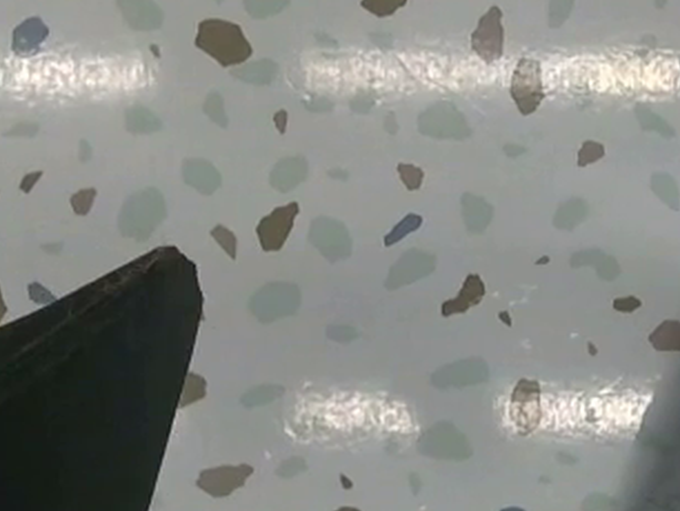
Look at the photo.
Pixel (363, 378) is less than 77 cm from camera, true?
yes

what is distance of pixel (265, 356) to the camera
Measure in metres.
about 0.33 m

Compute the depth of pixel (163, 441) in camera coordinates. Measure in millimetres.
about 143 mm

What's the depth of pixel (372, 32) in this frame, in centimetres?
about 32 cm

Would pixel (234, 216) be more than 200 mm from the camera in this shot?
yes

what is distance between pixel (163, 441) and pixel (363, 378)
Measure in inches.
about 8 in

